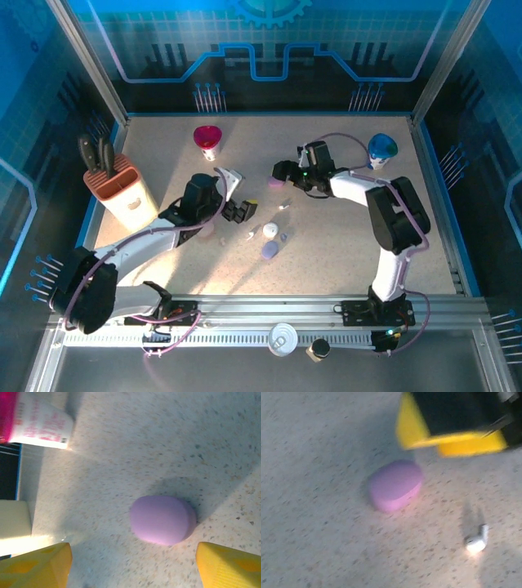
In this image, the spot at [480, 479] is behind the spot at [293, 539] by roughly 0.047 metres.
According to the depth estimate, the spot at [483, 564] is 0.245 metres from the camera.
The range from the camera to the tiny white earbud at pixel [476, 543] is 0.247 metres.
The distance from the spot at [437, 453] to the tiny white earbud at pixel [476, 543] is 0.127 metres.
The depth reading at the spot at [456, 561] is 0.247 metres.
